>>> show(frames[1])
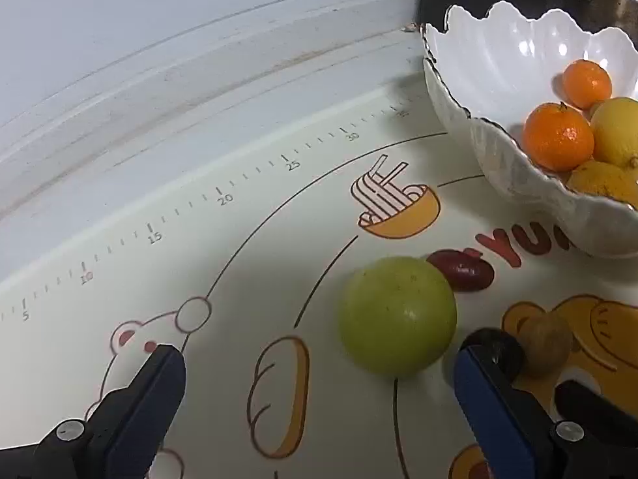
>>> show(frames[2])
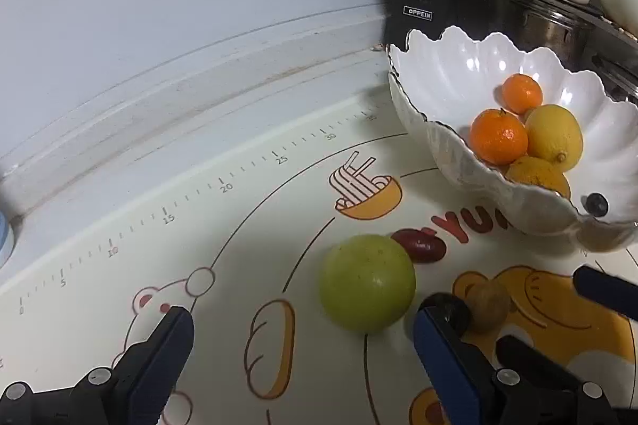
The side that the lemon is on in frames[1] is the right.
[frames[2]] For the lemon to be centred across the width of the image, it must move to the left.
